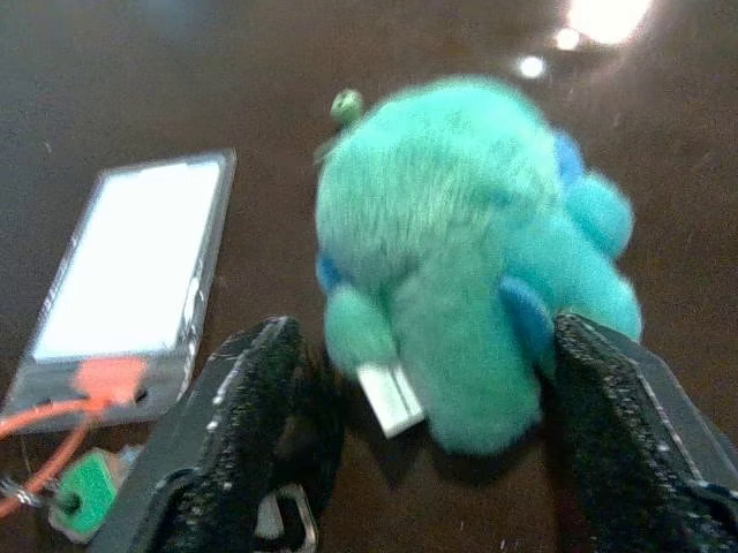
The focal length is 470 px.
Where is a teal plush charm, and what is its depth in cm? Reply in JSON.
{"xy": [461, 242], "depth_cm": 10.4}
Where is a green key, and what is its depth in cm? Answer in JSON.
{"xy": [81, 497], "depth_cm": 13.9}
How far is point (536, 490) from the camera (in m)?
0.114
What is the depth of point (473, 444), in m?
0.107
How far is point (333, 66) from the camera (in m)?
0.207
